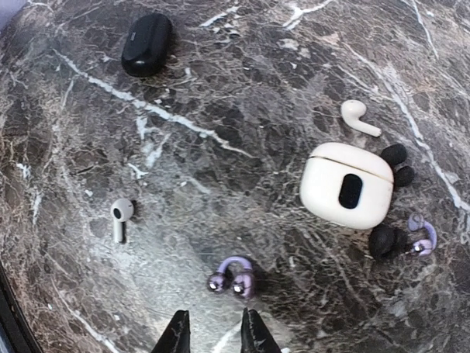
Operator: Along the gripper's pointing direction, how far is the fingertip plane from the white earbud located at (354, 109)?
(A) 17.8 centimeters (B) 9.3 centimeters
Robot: B
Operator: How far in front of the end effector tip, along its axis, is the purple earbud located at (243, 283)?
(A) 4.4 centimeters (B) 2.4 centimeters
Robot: A
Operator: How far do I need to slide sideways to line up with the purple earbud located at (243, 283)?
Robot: 1.6 centimeters right
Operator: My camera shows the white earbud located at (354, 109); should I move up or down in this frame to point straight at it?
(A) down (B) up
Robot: B
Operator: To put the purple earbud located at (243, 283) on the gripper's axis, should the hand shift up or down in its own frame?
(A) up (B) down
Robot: B
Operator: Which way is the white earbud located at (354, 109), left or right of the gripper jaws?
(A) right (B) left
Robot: A
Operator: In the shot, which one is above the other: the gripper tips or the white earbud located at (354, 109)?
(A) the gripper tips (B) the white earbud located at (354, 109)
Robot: B
